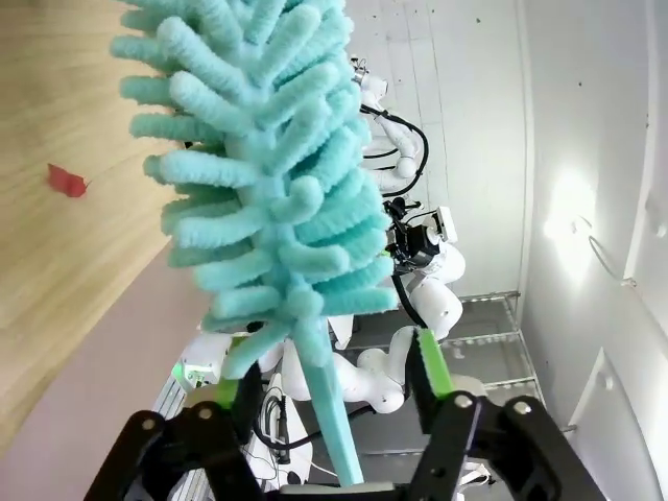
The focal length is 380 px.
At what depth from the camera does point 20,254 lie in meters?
0.114

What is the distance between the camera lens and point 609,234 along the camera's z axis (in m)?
2.099

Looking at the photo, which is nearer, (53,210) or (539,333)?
(53,210)

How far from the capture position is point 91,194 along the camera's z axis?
15.8 centimetres

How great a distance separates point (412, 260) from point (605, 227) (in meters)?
2.160

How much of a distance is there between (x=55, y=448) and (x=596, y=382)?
3.241 m

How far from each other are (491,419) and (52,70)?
0.729ft

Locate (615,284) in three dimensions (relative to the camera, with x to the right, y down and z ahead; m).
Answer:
(1.886, 0.188, 2.075)

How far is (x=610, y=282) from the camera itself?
2.142 meters

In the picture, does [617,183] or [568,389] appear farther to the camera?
[568,389]

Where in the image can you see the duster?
(262, 177)

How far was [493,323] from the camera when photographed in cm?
386.7

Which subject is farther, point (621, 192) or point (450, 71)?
point (450, 71)

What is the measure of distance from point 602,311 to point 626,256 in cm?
54.4

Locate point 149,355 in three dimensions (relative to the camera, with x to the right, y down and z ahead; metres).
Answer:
(-0.356, 0.188, 0.646)

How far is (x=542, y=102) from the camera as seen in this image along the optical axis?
2768mm

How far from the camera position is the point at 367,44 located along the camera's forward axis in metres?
2.883

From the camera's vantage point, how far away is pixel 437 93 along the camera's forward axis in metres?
3.032
